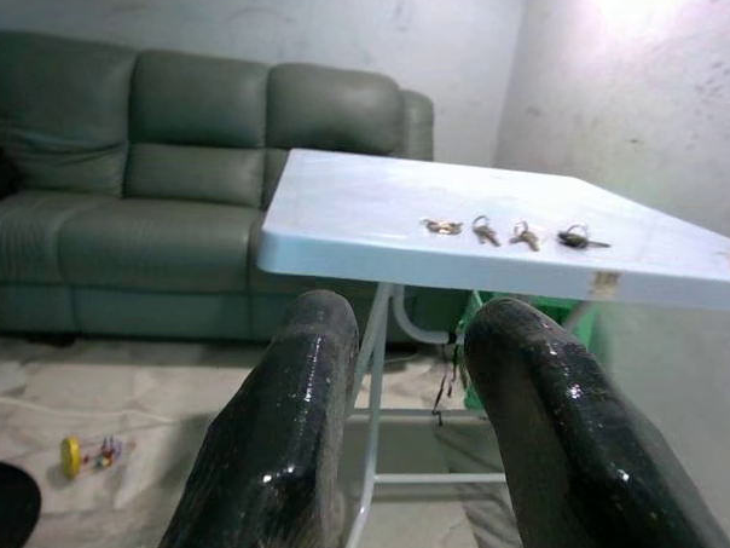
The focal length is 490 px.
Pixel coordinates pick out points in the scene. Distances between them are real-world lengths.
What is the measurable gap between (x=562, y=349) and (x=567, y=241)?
2.000ft

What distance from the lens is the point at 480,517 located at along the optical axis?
42.39 inches

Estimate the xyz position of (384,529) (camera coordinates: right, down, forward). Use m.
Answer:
(0.044, 0.536, 1.022)

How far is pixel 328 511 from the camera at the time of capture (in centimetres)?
6.9

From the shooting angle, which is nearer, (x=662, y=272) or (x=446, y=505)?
(x=662, y=272)

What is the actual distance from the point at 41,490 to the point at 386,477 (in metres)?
0.70

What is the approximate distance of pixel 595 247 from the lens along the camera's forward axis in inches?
24.78

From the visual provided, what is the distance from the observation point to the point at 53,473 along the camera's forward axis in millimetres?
1052

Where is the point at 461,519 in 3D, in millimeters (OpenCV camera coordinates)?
(214, 541, 1067)

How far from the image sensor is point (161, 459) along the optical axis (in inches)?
44.09

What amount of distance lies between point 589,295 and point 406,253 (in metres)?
0.22

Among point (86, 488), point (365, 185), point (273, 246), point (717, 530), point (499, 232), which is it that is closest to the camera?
point (717, 530)

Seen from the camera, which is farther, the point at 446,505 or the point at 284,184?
the point at 446,505

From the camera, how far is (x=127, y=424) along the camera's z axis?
1208 mm

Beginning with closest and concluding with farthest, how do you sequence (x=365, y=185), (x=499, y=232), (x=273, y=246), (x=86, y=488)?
1. (x=273, y=246)
2. (x=499, y=232)
3. (x=365, y=185)
4. (x=86, y=488)

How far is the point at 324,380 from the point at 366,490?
97.6 cm

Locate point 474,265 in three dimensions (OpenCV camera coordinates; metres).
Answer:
(0.121, -0.009, 0.530)

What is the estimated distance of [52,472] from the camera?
1.05 m

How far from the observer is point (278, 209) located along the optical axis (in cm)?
60.2

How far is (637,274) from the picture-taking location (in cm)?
54.5

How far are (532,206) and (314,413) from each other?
2.754 feet

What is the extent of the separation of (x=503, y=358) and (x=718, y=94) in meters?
1.37
